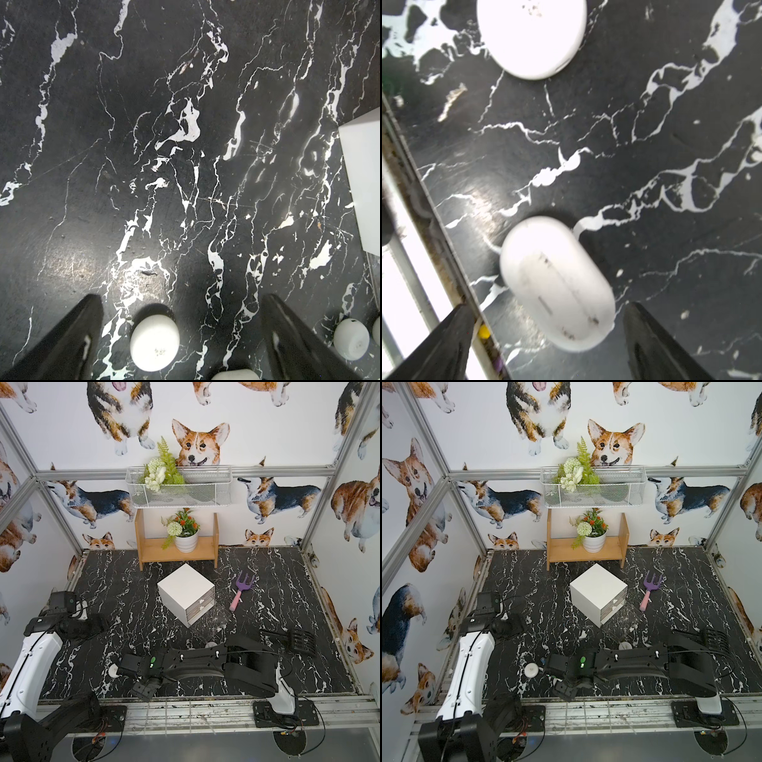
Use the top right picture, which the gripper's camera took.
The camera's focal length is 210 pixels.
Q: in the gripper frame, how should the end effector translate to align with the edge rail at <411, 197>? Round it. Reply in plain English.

Adjust 8 cm to the left and 3 cm up.

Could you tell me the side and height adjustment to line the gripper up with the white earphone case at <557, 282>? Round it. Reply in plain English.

It needs 0 cm to the right and 1 cm up.

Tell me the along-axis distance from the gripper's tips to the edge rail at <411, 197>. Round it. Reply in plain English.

That'd be 4 cm.

